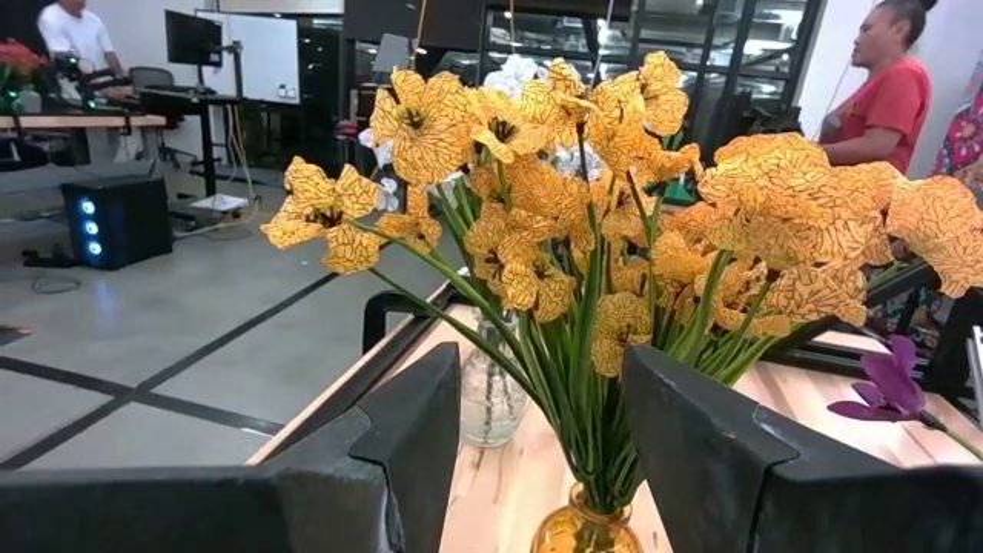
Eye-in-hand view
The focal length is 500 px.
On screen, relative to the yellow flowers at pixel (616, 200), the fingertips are lower.
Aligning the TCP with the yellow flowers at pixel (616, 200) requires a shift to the right.
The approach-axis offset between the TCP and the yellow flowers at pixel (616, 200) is 7.5 cm.
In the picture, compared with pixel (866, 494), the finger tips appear higher.
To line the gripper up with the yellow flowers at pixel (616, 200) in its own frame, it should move 3.1 cm right and 2.3 cm up.
